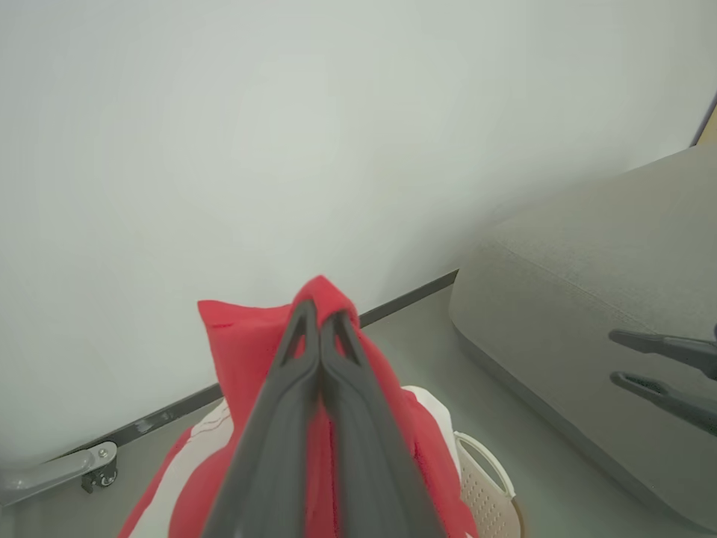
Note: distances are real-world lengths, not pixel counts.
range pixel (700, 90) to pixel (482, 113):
1.297 metres
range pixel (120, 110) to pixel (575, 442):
0.907 metres
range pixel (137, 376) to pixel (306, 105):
0.575 metres
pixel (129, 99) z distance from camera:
0.446 metres
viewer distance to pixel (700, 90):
1.477 metres
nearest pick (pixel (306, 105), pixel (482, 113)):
pixel (306, 105)
